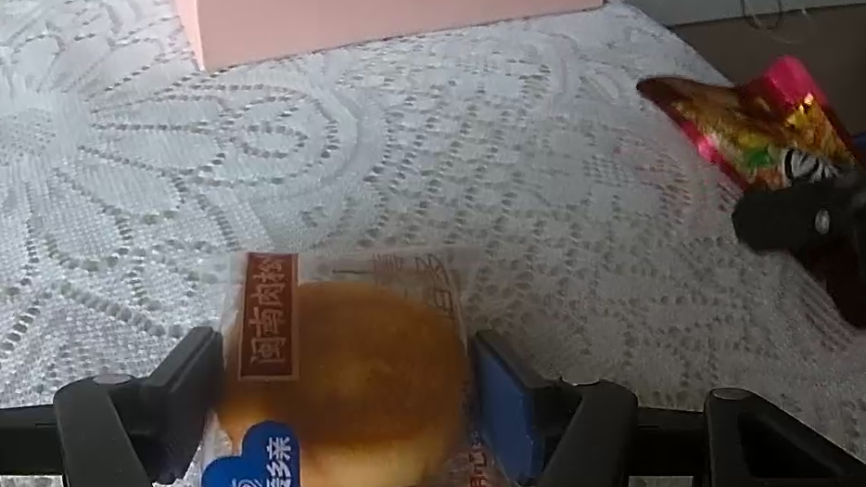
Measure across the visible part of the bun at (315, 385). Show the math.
Real span: about 4.6 cm
Endpoints: (225, 375), (464, 403)
Span in the image = sqrt((464 - 225)^2 + (403 - 375)^2) = 241 px
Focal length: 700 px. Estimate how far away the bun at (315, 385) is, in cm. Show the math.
Distance from the camera = focal length * real span / span in the image = 700 * 4.6 / 241 = 13.4 cm
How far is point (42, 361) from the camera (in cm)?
16.1
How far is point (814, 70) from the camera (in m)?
1.358
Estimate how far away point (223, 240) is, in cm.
19.6
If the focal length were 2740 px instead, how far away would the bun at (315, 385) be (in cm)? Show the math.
Distance from the camera = focal length * real span / span in the image = 2740 * 4.6 / 241 = 52.3 cm
